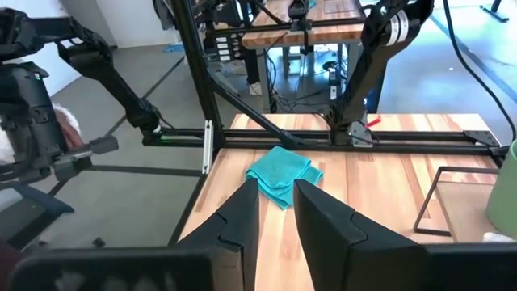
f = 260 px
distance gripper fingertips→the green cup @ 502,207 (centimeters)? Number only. 40.8
